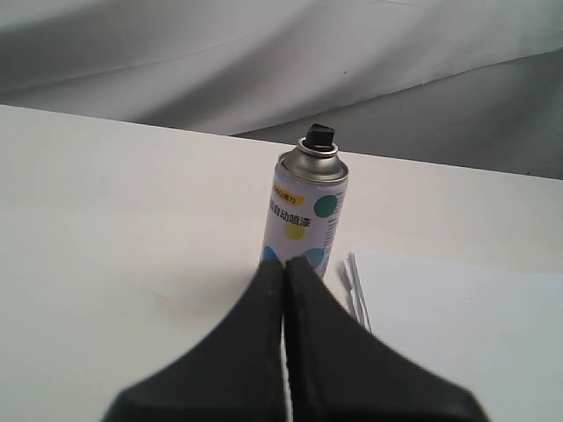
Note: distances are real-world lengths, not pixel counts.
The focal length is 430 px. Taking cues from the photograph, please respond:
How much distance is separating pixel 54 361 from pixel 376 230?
1.157 feet

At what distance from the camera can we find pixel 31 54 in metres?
0.841

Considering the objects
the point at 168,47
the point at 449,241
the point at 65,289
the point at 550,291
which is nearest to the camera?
the point at 65,289

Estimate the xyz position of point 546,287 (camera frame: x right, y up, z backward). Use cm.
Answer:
(28.0, -10.0, -45.9)

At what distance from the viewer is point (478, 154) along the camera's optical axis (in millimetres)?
1029

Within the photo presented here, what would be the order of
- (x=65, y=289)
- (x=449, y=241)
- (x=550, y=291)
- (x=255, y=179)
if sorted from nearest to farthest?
(x=65, y=289)
(x=550, y=291)
(x=449, y=241)
(x=255, y=179)

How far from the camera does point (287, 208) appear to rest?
338 mm

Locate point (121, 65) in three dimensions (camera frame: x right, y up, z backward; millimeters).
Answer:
(-316, 252, -873)

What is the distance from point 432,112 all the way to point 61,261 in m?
0.823

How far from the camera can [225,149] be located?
2.158 feet

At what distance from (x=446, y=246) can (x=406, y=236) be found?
0.046 m

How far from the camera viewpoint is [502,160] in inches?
40.87

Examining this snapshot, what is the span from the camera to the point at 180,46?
861 millimetres

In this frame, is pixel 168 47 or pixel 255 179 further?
pixel 168 47

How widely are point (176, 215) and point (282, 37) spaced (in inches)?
20.37

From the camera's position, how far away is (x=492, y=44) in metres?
0.902

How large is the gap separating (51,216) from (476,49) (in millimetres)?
849

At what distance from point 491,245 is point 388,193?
145 millimetres

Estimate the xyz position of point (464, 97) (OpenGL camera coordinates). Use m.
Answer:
(0.406, 0.207, -0.957)

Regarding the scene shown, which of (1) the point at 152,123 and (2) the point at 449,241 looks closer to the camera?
(2) the point at 449,241

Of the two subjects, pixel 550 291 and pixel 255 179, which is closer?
pixel 550 291

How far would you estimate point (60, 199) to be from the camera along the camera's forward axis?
0.481 meters

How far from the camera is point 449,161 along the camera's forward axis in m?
1.035
